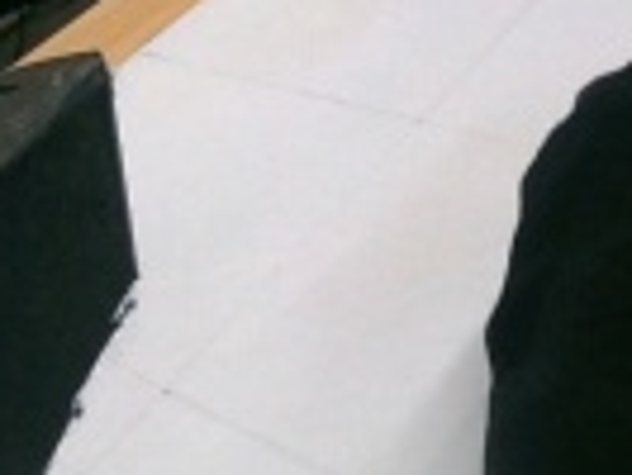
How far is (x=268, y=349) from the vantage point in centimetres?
28.9

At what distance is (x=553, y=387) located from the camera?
0.547ft

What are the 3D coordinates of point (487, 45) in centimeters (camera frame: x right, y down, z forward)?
(6.2, -6.9, 36.2)

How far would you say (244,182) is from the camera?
1.146 ft

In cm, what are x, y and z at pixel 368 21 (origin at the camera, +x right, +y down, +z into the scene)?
(2.1, -8.5, 40.1)

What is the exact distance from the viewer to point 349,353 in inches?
10.93

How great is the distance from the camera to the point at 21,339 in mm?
86

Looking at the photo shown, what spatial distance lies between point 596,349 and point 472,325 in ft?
0.348

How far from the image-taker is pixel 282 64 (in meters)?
0.398

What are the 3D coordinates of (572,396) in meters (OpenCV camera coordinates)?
(0.041, 0.025, 0.162)

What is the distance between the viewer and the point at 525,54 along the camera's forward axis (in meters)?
0.351

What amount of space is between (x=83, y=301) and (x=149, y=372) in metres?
0.207

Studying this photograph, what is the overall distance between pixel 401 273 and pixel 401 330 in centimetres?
2.1

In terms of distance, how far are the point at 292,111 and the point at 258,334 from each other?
10.6 cm

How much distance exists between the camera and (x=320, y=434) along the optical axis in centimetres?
26.2

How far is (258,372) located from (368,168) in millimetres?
82

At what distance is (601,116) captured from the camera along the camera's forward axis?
0.627 ft
